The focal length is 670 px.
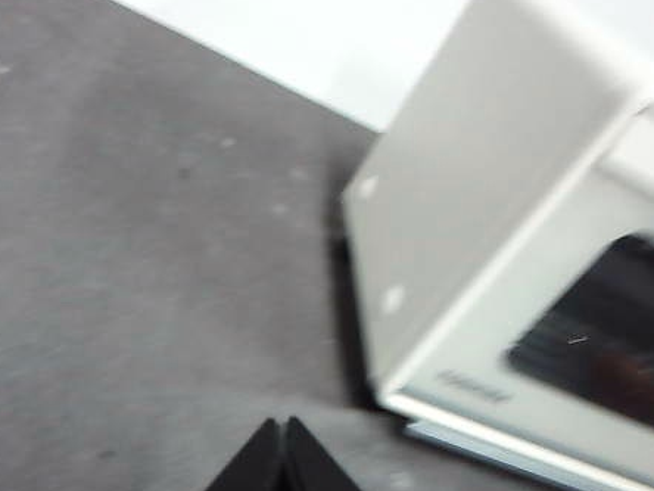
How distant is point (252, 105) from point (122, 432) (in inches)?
16.70

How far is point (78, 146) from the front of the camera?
0.430 m

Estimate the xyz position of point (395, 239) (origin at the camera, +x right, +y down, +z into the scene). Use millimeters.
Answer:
(39, -3, 385)

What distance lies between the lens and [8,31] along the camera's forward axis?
50.7cm

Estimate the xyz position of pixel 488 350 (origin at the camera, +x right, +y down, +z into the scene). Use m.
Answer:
(0.077, 0.050, 0.323)

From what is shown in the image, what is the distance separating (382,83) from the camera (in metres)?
0.729

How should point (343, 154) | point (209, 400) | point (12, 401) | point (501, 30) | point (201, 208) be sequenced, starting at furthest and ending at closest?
point (343, 154)
point (201, 208)
point (501, 30)
point (209, 400)
point (12, 401)

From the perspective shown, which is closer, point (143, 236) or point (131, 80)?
point (143, 236)

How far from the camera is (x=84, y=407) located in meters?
0.275

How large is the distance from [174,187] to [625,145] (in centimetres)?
28.7

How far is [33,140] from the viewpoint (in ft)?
1.344

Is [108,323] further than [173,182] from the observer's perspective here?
No

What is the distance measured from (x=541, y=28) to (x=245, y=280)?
21.0 centimetres

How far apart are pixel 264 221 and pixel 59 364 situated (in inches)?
8.59

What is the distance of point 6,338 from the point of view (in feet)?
0.925

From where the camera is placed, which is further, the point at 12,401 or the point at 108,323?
the point at 108,323

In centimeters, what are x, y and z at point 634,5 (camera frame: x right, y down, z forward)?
(29.4, -23.0, 67.8)

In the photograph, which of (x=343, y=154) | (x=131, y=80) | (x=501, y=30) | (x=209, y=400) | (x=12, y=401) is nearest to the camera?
(x=12, y=401)

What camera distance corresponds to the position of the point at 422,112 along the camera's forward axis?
42.6 cm

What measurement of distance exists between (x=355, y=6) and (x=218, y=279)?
0.395 m

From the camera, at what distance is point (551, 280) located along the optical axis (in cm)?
30.1

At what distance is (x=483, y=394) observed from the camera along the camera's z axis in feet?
1.119

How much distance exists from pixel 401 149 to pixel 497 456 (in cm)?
19.4
